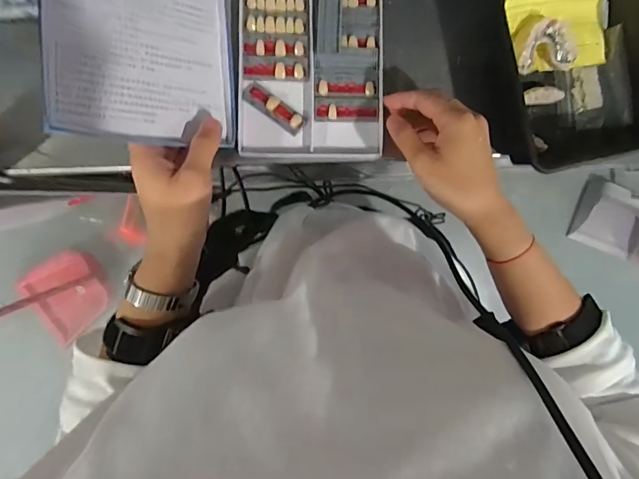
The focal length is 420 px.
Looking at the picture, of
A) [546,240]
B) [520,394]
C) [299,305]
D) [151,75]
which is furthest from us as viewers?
[546,240]

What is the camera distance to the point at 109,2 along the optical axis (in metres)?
0.34

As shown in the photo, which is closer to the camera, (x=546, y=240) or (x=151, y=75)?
(x=151, y=75)

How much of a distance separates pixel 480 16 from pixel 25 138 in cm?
46.9

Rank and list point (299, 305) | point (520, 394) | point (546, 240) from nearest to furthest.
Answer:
point (520, 394)
point (299, 305)
point (546, 240)

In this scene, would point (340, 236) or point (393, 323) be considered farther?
point (340, 236)

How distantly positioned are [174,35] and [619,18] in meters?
0.43

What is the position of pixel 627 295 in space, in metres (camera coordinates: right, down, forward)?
(1.139, 0.206, 1.472)

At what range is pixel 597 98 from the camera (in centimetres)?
38.8

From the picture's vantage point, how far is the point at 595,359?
31.5 centimetres

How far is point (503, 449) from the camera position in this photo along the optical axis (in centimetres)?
20.4

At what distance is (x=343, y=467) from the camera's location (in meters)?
0.20

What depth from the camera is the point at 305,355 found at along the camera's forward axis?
236mm

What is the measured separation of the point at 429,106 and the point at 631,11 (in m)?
0.24

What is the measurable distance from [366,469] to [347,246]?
208 mm

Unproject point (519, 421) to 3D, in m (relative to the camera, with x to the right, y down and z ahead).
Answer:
(0.103, 0.092, 0.215)

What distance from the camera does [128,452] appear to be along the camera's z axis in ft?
0.71

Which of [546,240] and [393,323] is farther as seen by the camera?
[546,240]

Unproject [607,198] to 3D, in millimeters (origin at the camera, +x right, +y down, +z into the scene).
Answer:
(977, -139, 1322)

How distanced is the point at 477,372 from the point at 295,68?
305 mm

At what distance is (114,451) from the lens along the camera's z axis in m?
0.22

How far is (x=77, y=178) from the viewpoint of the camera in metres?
0.48

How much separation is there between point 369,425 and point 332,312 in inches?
3.02
